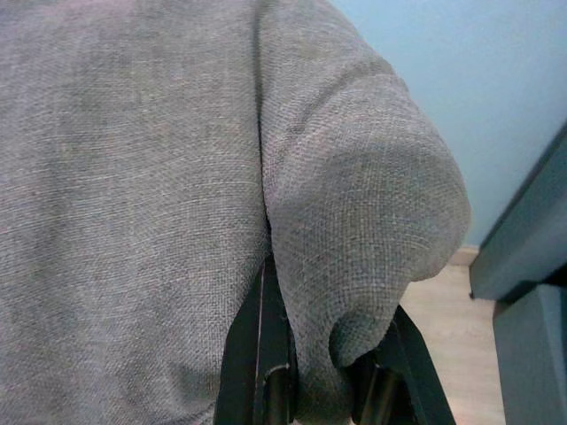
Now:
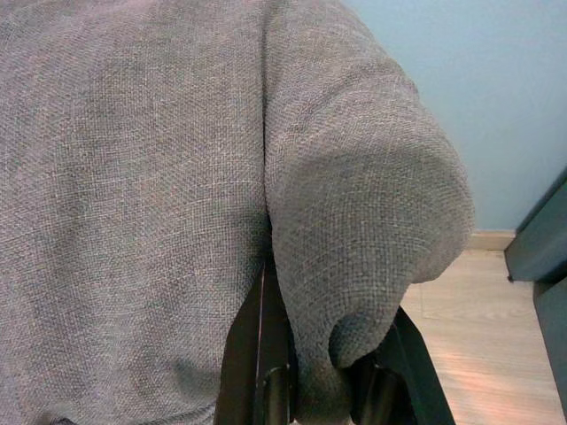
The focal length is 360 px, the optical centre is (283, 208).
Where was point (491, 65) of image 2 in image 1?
[427, 74]
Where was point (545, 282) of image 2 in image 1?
[504, 301]
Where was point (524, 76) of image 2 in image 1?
[463, 87]
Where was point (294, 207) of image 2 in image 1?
moved
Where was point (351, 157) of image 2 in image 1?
moved
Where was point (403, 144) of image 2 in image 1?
moved
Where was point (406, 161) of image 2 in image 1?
moved
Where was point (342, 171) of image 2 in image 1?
moved
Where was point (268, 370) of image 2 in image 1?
on the gripper
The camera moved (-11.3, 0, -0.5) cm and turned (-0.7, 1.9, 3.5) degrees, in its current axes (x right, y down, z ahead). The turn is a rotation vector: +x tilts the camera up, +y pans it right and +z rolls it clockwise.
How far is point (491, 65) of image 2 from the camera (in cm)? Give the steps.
Match in image 1: (427, 74)
Lens distortion: small
With the camera's turn undone = (427, 74) rotated by (0.7, -1.9, -3.5) degrees = (406, 63)
Disparity in x = 406 - 491 = -85 px
Pixels from centre = 406 - 283 = 123 px
Depth = (focal length × move right - pixels from centre × move ahead) / disparity = (360 × (-11.3) - 123 × (-0.5)) / (-85) = (-4068 - (-61.5)) / (-85) = -4006.5 / (-85) = 47.1 cm
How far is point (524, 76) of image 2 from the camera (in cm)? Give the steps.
Match in image 1: (463, 87)
Lens distortion: small
With the camera's turn undone = (463, 87) rotated by (0.7, -1.9, -3.5) degrees = (441, 74)
Disparity in x = 441 - 524 = -83 px
Pixels from centre = 441 - 283 = 158 px
Depth = (focal length × move right - pixels from centre × move ahead) / disparity = (360 × (-11.3) - 158 × (-0.5)) / (-83) = (-4068 - (-79)) / (-83) = -3989 / (-83) = 48.1 cm
